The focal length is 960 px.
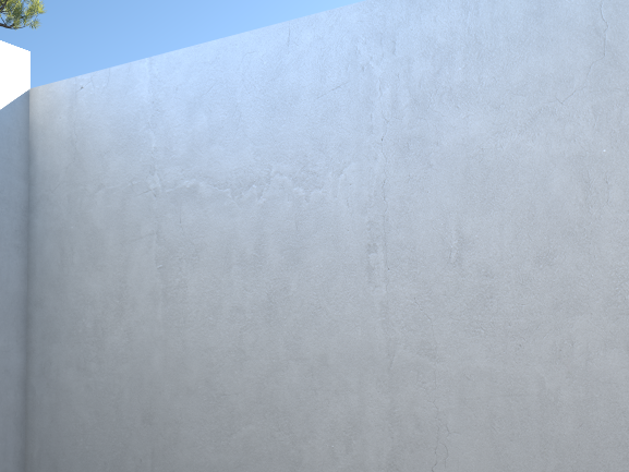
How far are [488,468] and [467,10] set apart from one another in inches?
84.8

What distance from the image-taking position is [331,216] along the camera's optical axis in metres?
4.94

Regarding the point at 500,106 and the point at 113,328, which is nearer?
the point at 500,106

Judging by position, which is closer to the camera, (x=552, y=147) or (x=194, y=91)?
(x=552, y=147)

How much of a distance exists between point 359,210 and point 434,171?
44cm

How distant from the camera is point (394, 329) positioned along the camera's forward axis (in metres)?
4.68

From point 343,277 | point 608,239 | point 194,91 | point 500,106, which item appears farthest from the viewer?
point 194,91

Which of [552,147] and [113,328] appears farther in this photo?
[113,328]

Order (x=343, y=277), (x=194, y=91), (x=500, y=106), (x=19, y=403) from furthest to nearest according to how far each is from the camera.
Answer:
(x=19, y=403) > (x=194, y=91) > (x=343, y=277) > (x=500, y=106)

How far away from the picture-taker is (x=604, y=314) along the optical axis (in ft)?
13.7

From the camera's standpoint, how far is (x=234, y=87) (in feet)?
17.6

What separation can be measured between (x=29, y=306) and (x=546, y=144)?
11.1ft

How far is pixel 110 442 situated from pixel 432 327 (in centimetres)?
213

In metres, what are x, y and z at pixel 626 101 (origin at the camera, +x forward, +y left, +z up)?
(4.25, -1.34, 0.57)

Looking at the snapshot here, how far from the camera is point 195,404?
5.24 meters

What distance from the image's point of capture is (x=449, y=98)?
468 centimetres

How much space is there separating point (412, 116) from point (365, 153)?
30 cm

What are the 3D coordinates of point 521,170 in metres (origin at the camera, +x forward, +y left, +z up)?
(4.45, -0.94, 0.30)

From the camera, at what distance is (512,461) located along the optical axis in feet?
14.1

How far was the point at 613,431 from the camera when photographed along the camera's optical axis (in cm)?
409

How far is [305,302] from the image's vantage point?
4.96 meters

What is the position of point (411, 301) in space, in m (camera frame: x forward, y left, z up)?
(4.65, -0.47, -0.32)

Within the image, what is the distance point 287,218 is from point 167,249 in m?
0.82
